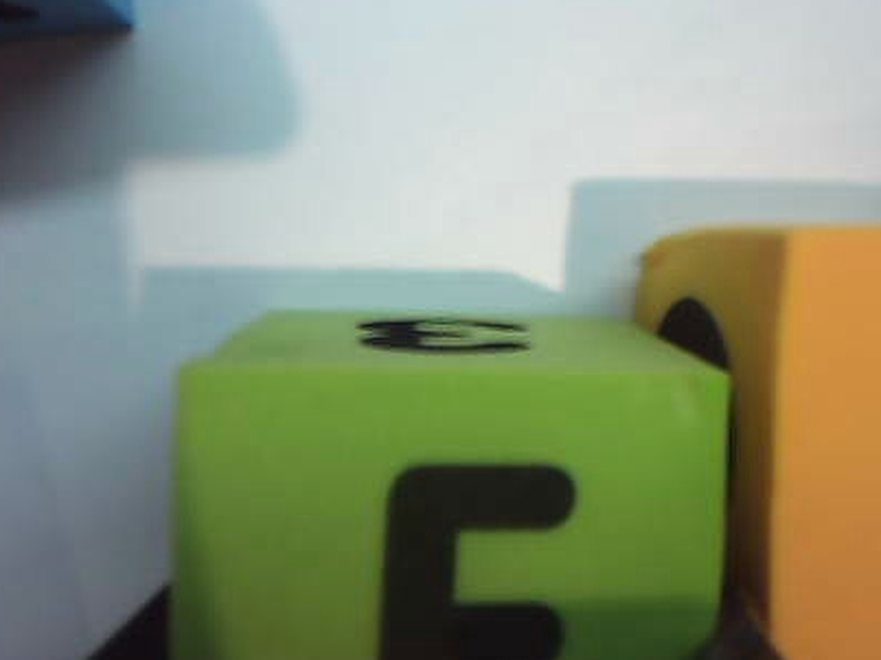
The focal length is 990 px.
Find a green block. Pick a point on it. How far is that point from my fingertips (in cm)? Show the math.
Where the fingertips would meet: pixel (451, 601), depth ~ 9.5 cm
Green block: pixel (445, 518), depth ~ 8.7 cm
Ahead = object depth - fingertip depth = 8.7 - 9.5 = -0.8 cm
Right of the fingertips ~ 0.0 cm
Down from the fingertips ~ -1.0 cm
Distance = sqrt(ahead**2 + right**2 + down**2) = sqrt((-0.8)**2 + 0.0**2 + (-1.0)**2) = 1.3 cm
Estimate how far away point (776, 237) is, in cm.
9.9
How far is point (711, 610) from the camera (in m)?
0.089
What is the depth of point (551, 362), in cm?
9.5
